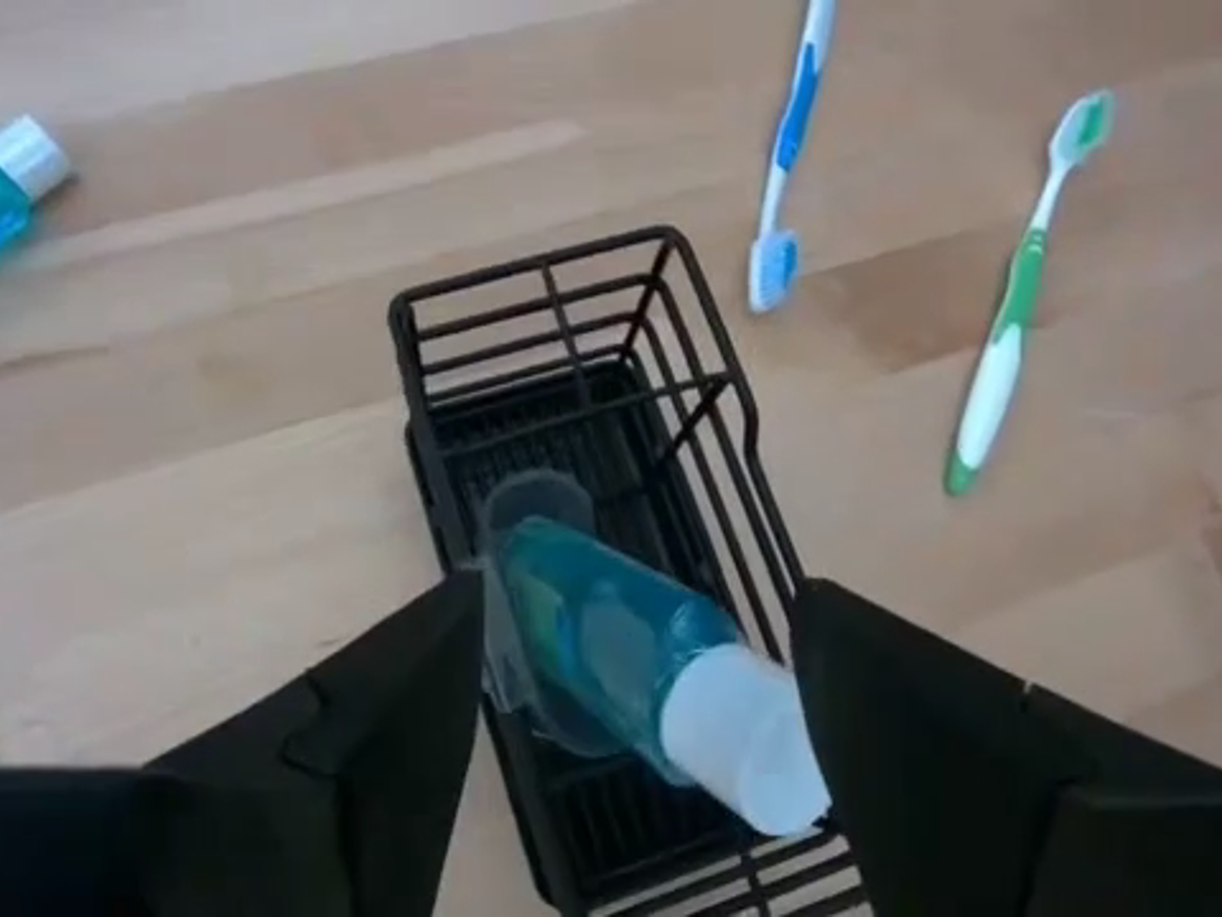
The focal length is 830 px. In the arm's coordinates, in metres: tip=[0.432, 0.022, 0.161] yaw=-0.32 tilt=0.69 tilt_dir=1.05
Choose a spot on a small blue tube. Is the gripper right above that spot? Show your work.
Small blue tube: pixel (591, 640)
Spot straight below the gripper: (567, 652)
Error right in the picture ≈ 0.005 m
Error up in the picture ≈ 0.002 m
Picture right, in the arm's axes = (cos(yaw), sin(yaw)) = (cos(-0.32), sin(-0.32)) = (0.949, -0.315)
Picture up, in the arm's axes = (-sin(yaw), cos(yaw)) = (0.315, 0.949)
Move = error right × picture right + error up × picture up = 0.005 × (0.949, -0.315) + 0.002 × (0.315, 0.949) = (0.005, 0.000) m
Goal = tip + move = (0.432, 0.022) + (0.005, 0.000) = (0.437, 0.022) m
Distance to move = √(0.005² + 0.000²) = 0.005 m
Lined up (within 0.02 m)? 0.005 < 0.02, so yes
